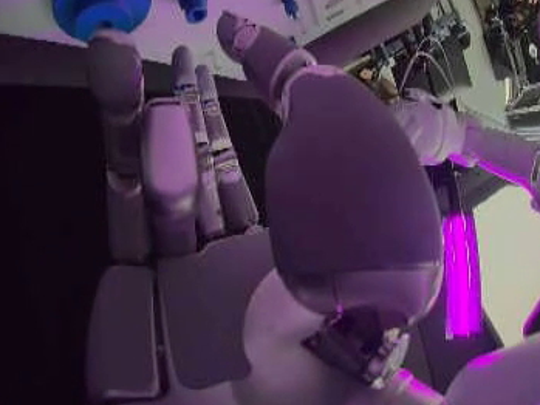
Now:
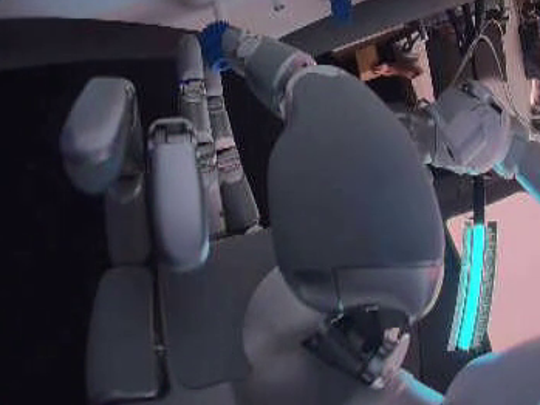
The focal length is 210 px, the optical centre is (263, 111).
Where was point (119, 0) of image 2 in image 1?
[156, 53]
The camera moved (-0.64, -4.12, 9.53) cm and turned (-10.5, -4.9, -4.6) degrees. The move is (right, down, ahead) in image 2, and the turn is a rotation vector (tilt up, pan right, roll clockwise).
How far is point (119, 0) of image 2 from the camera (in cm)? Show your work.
Same point in image 1: (156, 53)
Lens distortion: too large to triangulate
Depth by eye ≈ 9.4 cm
